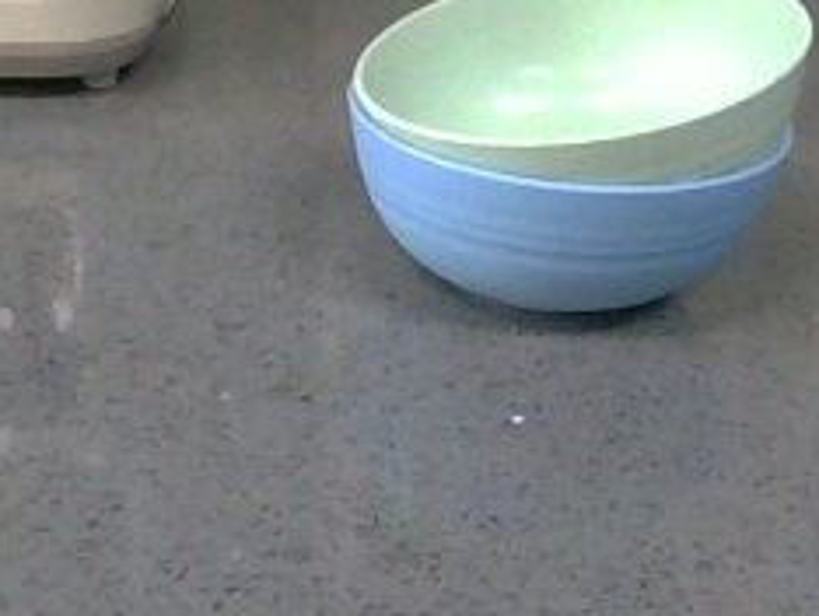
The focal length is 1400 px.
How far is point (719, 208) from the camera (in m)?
0.382
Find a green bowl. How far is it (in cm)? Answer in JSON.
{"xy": [589, 71], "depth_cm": 47.6}
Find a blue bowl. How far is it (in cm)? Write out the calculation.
Position in the image: (526, 243)
Edges: (372, 199), (749, 226)
Size in the image = sqrt((749 - 372)^2 + (226 - 199)^2) = 378 px
Physical size ≈ 11.0 cm
Distance = focal length * physical size / size in the image = 1400 * 11.0 / 378 = 40.7 cm
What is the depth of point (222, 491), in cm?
34.3
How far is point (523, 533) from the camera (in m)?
0.333
